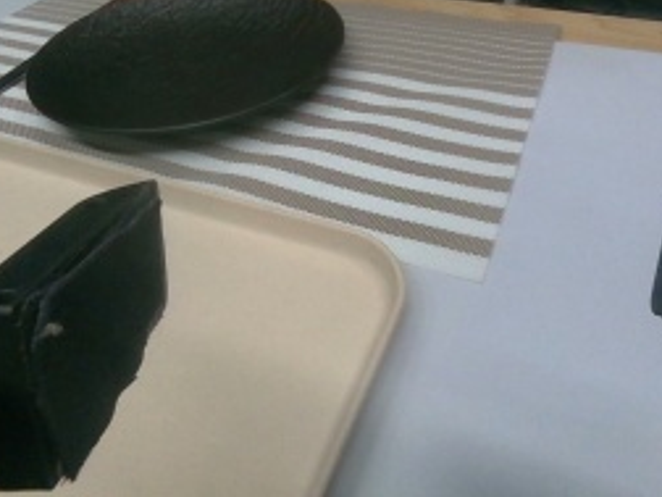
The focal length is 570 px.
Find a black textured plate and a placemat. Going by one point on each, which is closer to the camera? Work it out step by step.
Black textured plate: at (195, 53), depth ≈ 40.3 cm
Placemat: at (387, 153), depth ≈ 31.4 cm
Depths: 31.4 < 40.3
Closer to the camera: placemat
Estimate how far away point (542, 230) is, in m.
0.265
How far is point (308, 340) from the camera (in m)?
0.224
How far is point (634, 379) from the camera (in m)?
0.206
